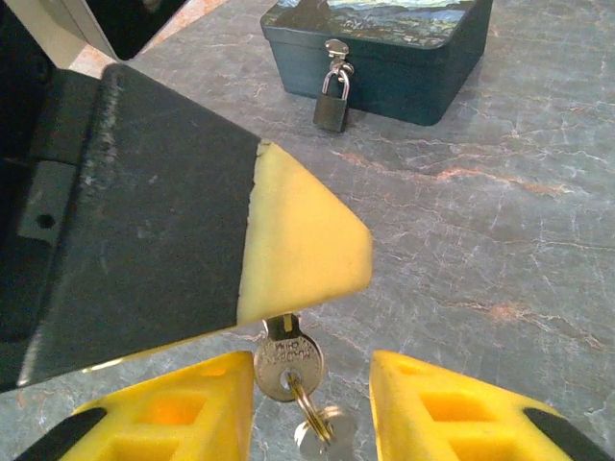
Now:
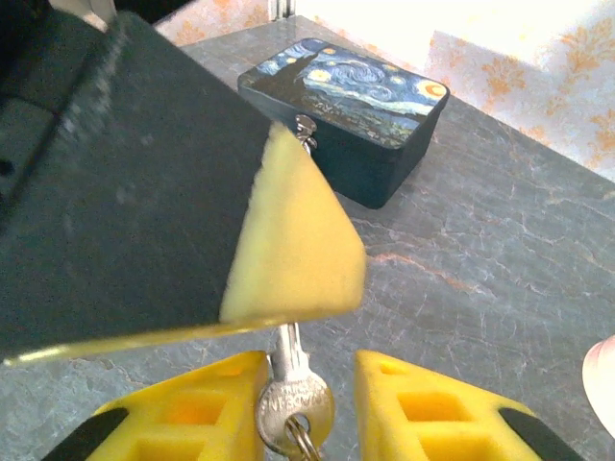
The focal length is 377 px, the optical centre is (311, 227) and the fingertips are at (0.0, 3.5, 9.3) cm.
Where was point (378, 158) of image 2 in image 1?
[420, 64]
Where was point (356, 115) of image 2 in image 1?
[389, 23]
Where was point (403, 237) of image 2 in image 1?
[466, 149]
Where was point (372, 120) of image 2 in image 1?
[408, 23]
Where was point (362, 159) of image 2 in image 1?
[404, 71]
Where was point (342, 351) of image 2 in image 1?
[411, 277]
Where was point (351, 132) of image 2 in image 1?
[385, 42]
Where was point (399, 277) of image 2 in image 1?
[466, 191]
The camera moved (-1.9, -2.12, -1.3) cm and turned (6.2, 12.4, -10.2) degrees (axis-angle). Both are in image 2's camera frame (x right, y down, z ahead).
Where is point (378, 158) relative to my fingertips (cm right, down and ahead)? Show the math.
Same point in image 1: (420, 64)
Lens distortion: small
With the camera's turn undone = (420, 64) rotated by (-6.2, -12.4, 10.2) degrees = (355, 129)
Shift in y = 129 − 158 = -29 px
Pixels from centre = 129 − 227 = -98 px
Depth = (focal length × move down − pixels from centre × move ahead) ÷ shift = (377 × (-2.12) − (-98) × (-1.3)) ÷ (-29) = (-799.24 − 127.4) ÷ (-29) = -926.64 ÷ (-29) = 32.0 cm
Right of the camera = (x − centre x) × depth ÷ focal length = (378 − 311) × 32.0 ÷ 377 = 5.7 cm
Down from the camera = (y − centre y) × depth ÷ focal length = (158 − 227) × 32.0 ÷ 377 = -5.9 cm
Offset = (right, down, depth) − fingertips = (5.7, -5.9, 32.0) − (0.0, 3.5, 9.3) = (5.7, -9.4, 22.7) cm
Between the fingers? no
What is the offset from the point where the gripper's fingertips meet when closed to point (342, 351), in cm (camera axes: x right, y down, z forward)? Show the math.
Same point in image 1: (411, 277)
Lens distortion: small
With the camera's turn undone = (411, 277) rotated by (-6.2, -12.4, 10.2) degrees = (315, 327)
Shift in x = 315 − 342 = -27 px
Pixels from centre = 315 − 311 = 4 px
Depth = (focal length × move right − pixels from centre × move ahead) ÷ shift = (377 × (-1.9) − 4 × (-1.3)) ÷ (-27) = (-716.3 − (-5.2)) ÷ (-27) = -711.1 ÷ (-27) = 26.3 cm
Right of the camera = (x − centre x) × depth ÷ focal length = (342 − 311) × 26.3 ÷ 377 = 2.2 cm
Down from the camera = (y − centre y) × depth ÷ focal length = (351 − 227) × 26.3 ÷ 377 = 8.7 cm
Offset = (right, down, depth) − fingertips = (2.2, 8.7, 26.3) − (0.0, 3.5, 9.3) = (2.2, 5.2, 17.0) cm
Between the fingers? no
